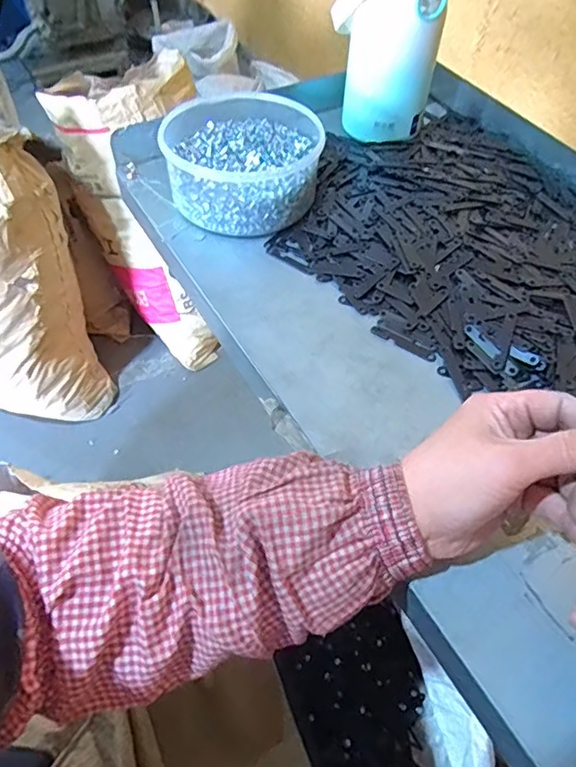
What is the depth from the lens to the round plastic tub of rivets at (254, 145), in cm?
54.4
